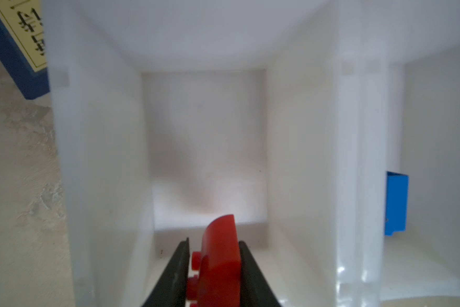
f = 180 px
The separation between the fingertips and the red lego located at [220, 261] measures 25 millimetres.
